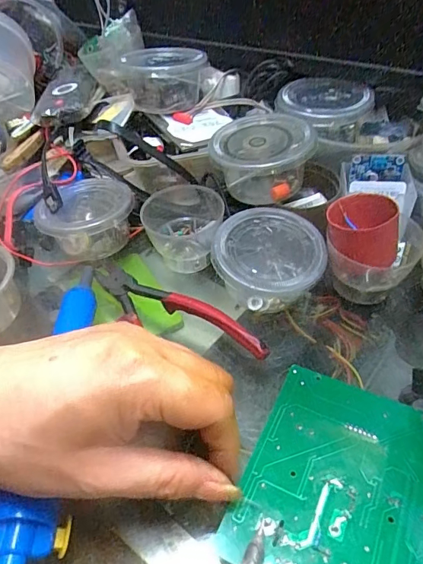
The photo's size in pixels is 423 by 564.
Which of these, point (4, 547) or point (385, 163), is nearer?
point (4, 547)

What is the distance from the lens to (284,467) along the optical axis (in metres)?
0.219

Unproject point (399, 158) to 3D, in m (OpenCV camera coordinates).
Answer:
(0.146, -0.096, 0.330)

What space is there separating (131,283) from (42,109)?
0.184m

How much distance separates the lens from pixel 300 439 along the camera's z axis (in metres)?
0.229

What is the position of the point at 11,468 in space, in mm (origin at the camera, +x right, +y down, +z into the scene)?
(-82, 76, 175)

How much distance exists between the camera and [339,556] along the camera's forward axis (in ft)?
0.624

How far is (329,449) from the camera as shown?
8.88 inches

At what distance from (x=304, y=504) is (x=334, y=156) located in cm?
26.1

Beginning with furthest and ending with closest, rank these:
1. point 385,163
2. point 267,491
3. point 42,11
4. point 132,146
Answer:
point 42,11 → point 132,146 → point 385,163 → point 267,491

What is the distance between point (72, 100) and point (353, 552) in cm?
38.4

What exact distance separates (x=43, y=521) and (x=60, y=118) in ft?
1.030

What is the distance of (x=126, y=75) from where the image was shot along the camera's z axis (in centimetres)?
40.1

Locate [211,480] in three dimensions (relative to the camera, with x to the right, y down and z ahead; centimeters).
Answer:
(0.0, 9.1, 19.6)

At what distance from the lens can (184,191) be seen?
35.0 centimetres

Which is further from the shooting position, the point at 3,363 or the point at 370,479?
the point at 370,479

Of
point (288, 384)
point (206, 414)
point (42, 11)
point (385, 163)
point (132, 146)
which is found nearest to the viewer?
point (206, 414)

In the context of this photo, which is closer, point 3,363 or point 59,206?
point 3,363

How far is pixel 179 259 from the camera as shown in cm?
33.8

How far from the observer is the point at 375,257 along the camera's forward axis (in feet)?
0.969

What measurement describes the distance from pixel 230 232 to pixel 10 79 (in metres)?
0.264

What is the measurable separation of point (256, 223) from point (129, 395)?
0.592ft

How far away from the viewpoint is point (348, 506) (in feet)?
0.675
